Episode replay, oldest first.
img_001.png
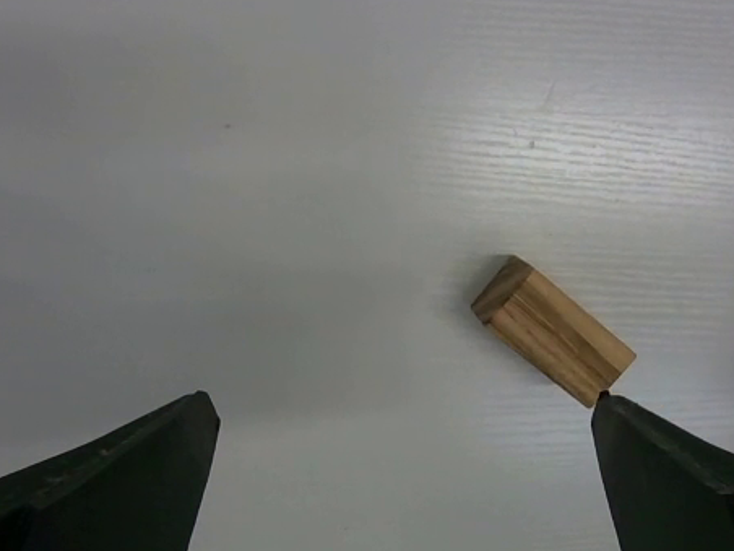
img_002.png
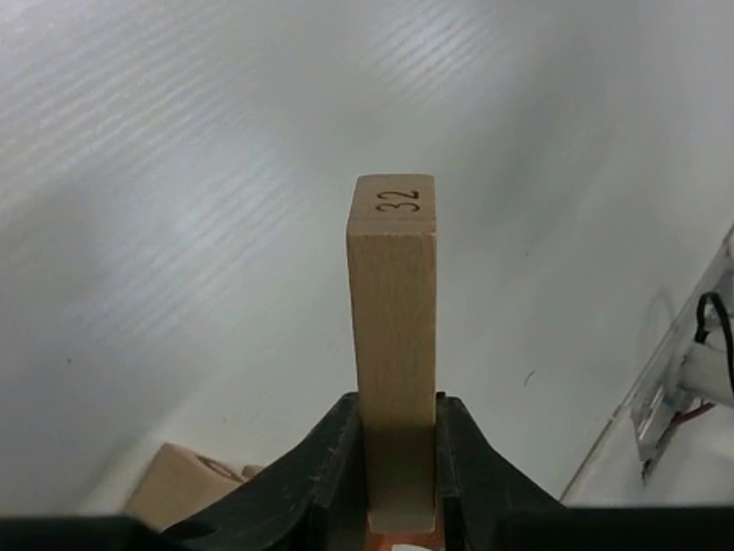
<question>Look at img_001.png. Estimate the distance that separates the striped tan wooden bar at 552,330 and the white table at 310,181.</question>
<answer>Roughly 0.110 m</answer>
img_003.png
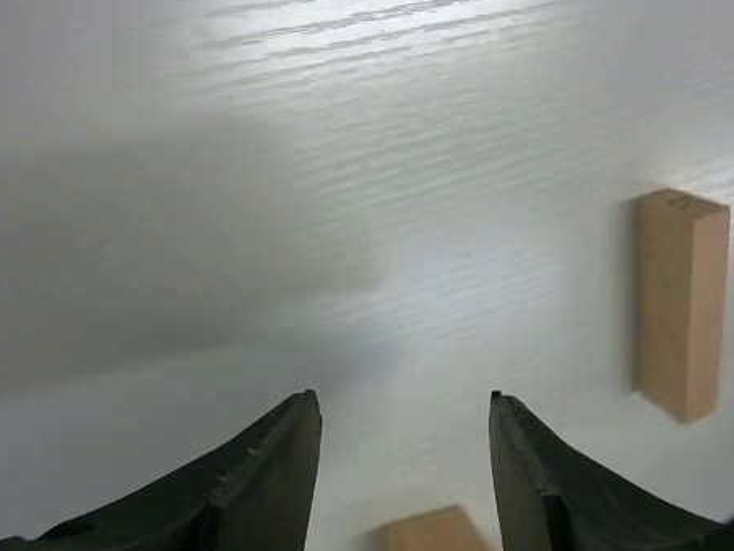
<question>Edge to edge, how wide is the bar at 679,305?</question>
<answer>Roughly 0.029 m</answer>
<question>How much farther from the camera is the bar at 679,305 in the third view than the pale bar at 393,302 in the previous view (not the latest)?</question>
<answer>0.087 m</answer>
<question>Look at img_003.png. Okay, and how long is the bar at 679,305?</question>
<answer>Roughly 0.077 m</answer>
